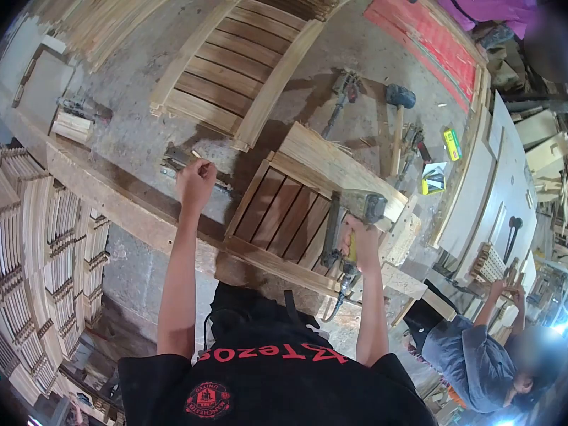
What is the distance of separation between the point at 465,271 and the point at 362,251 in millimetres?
779

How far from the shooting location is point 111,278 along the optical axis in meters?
1.241

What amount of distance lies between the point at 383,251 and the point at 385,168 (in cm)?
27.4

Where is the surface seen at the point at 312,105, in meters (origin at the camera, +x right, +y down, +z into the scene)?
(0.079, -0.309, 0.569)

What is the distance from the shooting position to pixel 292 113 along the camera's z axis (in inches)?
22.15

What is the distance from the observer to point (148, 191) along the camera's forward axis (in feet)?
1.821

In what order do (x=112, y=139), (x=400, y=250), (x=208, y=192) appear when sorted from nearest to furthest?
(x=208, y=192) < (x=112, y=139) < (x=400, y=250)

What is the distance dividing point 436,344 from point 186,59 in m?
1.405

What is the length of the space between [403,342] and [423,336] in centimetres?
147.1

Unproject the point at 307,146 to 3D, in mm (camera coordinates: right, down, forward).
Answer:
(61, -171, 547)

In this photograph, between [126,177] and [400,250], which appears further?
[400,250]

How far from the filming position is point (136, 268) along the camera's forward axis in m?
1.326

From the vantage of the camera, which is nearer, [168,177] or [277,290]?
[168,177]

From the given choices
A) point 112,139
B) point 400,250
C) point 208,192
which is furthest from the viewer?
point 400,250

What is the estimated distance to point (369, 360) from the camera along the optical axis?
35.6 centimetres

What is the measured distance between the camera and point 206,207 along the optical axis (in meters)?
0.588

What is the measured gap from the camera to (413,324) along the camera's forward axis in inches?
34.81

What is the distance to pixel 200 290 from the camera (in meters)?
1.392

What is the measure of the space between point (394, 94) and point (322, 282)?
0.634m

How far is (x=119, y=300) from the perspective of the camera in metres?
1.303

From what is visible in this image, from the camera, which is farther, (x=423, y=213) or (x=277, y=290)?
(x=423, y=213)

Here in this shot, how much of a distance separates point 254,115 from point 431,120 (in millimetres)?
651

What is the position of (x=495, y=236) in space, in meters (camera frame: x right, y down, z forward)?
(1.107, 0.120, 0.733)
